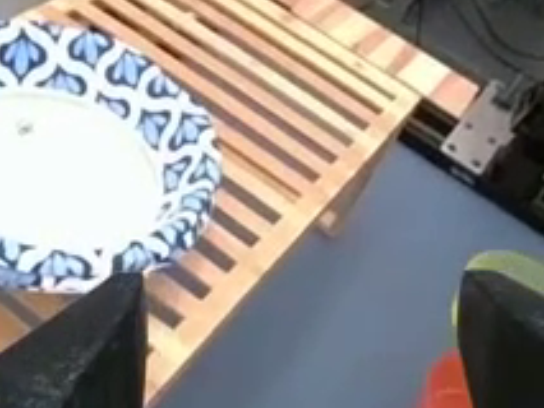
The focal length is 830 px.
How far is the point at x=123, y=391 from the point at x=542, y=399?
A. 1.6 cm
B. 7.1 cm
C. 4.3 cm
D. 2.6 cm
C.
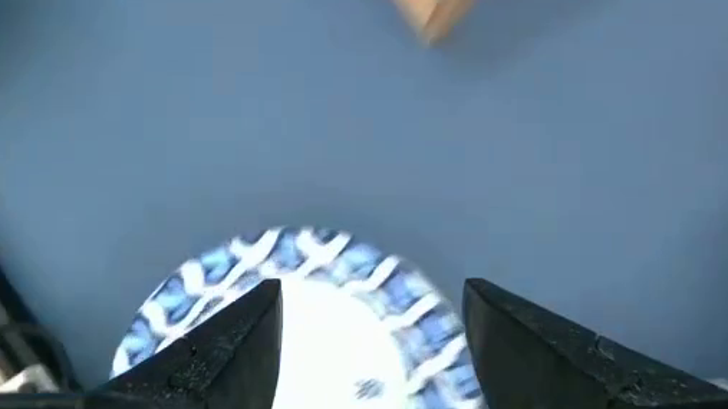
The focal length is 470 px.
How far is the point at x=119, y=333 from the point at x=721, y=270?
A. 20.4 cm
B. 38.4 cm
B.
